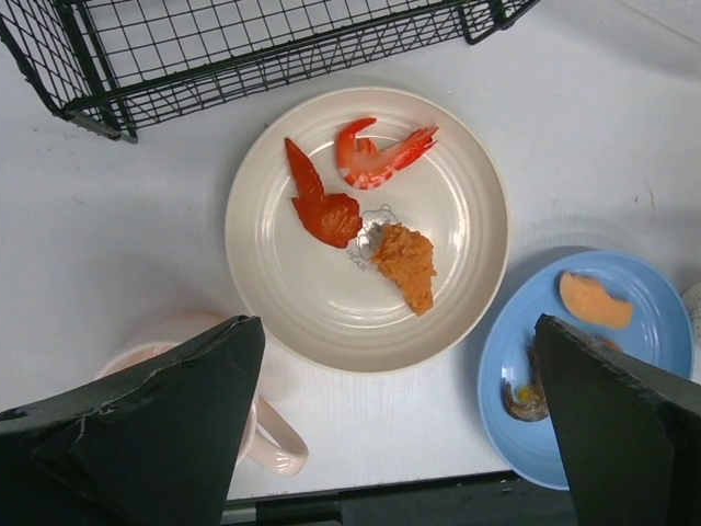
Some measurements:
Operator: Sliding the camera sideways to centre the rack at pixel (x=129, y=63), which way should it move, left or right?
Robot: left
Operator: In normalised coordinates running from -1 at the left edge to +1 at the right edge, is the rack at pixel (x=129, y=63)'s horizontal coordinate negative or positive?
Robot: negative
